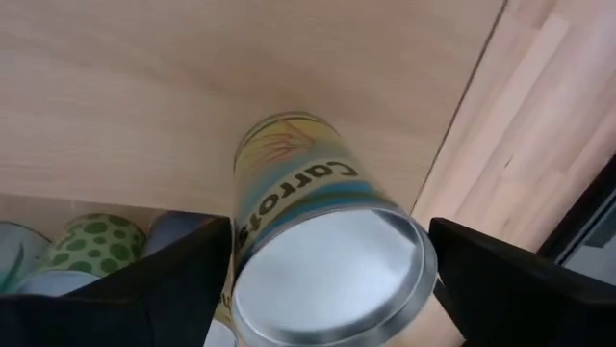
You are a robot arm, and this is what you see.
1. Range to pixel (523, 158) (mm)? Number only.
274
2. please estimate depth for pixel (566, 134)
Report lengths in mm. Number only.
271
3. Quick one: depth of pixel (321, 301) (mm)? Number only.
105
